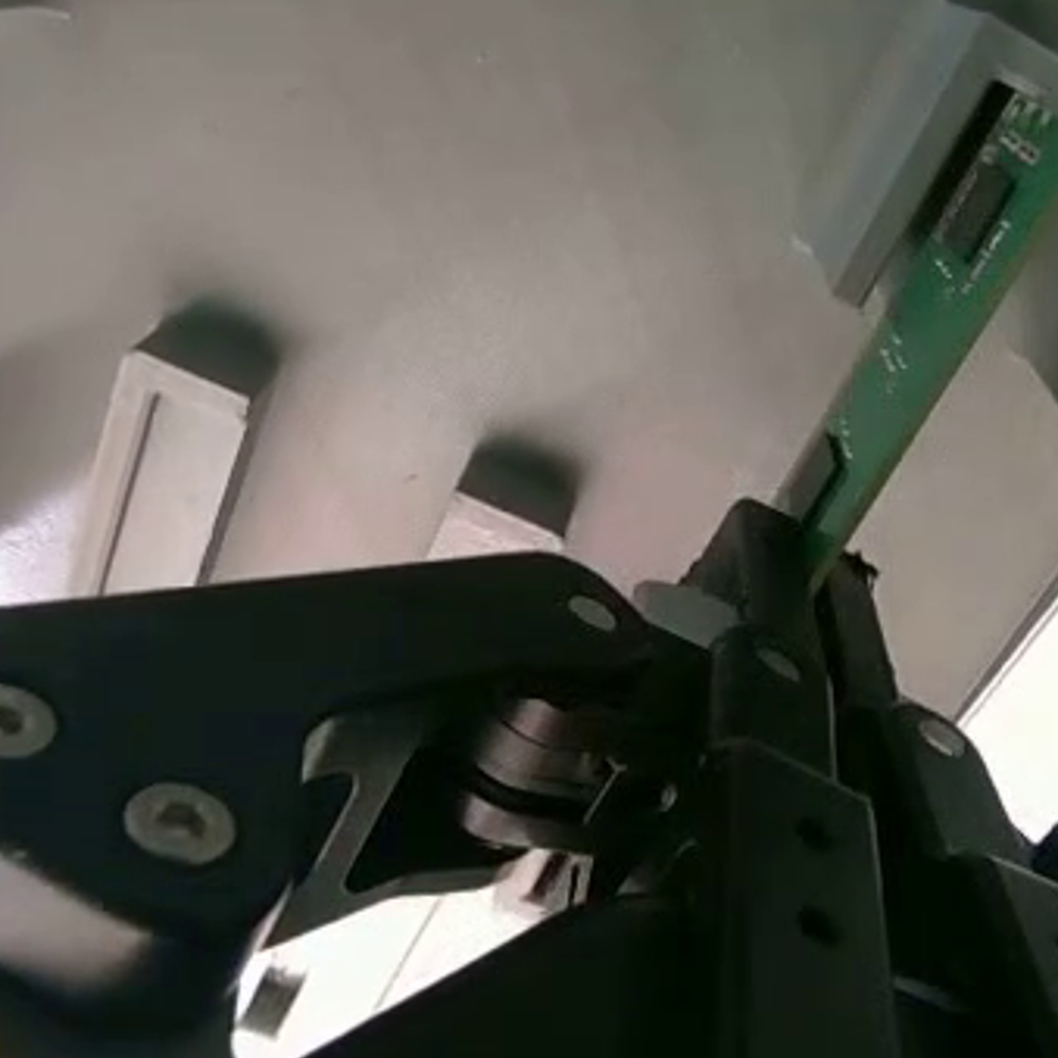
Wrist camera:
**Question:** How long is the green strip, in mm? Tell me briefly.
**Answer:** It's 56 millimetres long.

